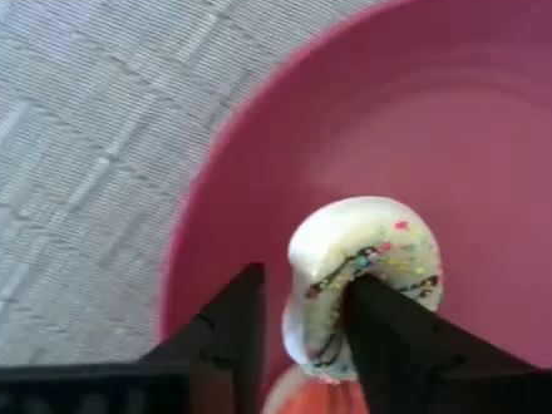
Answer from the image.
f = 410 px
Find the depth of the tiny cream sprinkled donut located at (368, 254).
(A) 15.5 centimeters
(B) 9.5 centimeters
B
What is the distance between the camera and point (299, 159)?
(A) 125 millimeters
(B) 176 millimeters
A
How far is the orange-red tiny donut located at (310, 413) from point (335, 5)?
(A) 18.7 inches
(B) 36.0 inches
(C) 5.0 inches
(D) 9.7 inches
C
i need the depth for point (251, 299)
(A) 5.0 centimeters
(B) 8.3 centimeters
B
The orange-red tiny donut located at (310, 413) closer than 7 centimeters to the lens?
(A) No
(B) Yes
A
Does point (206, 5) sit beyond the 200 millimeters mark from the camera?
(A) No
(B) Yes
A
